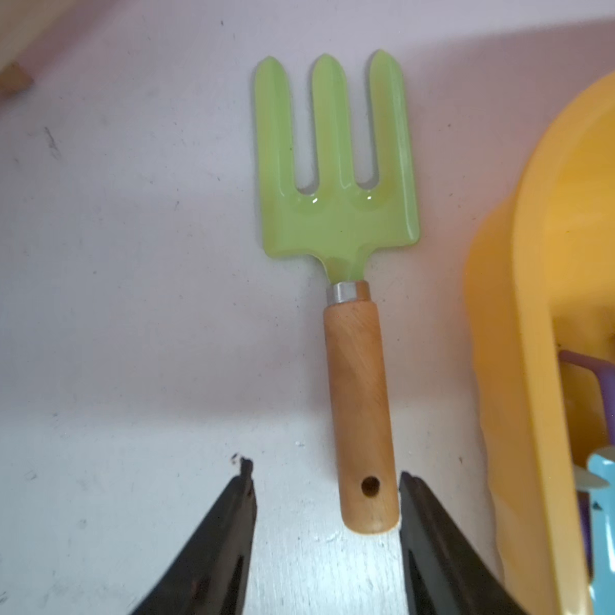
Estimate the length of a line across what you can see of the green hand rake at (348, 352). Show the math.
Real size: about 18.7 cm
Edges: (329, 56), (360, 532)
Size in the image = sqrt((360 - 329)^2 + (532 - 56)^2) = 477 px
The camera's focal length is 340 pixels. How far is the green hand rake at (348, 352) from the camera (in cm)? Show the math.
Depth = focal length * real size / size in the image = 340 * 18.7 / 477 = 13.3 cm
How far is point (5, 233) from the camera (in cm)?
15.1
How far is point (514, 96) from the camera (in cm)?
16.3
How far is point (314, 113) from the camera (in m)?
0.158
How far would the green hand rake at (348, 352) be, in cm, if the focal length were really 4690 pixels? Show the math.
Depth = focal length * real size / size in the image = 4690 * 18.7 / 477 = 183.9 cm
